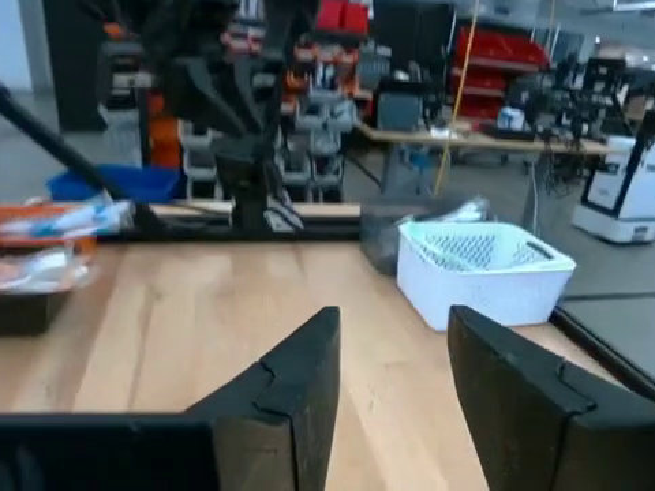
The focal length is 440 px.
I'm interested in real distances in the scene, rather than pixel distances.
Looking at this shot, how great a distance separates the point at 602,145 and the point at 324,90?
80.71 inches

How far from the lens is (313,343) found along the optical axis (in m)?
0.082

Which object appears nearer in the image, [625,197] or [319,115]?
[319,115]

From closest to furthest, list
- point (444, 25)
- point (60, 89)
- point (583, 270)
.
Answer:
point (583, 270) → point (60, 89) → point (444, 25)

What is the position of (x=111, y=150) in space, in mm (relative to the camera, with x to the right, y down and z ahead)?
(-1287, -566, 2682)

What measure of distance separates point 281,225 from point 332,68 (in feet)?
5.536

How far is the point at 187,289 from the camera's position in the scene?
0.556 m

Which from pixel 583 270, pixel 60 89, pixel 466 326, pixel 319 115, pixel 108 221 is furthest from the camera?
pixel 60 89

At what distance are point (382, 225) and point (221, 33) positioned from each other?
0.336 m

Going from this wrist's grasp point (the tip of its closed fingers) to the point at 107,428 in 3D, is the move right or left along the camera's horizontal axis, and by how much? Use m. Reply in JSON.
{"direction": "left", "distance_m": 0.034}

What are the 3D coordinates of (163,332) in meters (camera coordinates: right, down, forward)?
(-0.173, 0.092, 0.474)

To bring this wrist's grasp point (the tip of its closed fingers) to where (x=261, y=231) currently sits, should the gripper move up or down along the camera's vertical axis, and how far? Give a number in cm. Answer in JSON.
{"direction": "up", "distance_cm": 4.2}

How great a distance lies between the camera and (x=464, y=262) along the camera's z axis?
641mm

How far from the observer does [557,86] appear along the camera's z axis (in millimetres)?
3604

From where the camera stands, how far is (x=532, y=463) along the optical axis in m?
0.065

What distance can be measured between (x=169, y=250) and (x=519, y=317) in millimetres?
492

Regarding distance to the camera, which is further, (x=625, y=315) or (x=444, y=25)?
(x=444, y=25)

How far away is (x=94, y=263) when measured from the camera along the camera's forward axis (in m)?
0.597

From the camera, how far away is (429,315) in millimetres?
517

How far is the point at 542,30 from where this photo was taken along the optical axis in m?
4.804

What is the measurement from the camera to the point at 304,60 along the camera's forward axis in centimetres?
212.8

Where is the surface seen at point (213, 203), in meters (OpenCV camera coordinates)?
(-0.210, -0.077, 0.828)

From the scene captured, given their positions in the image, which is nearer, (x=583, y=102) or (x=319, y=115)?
(x=319, y=115)

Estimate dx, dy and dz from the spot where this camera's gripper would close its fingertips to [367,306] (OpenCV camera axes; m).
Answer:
(0.036, 0.059, 0.452)

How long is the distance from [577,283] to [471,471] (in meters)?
2.740

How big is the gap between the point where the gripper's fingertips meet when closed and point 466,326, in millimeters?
23

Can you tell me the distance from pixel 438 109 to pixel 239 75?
8.254ft
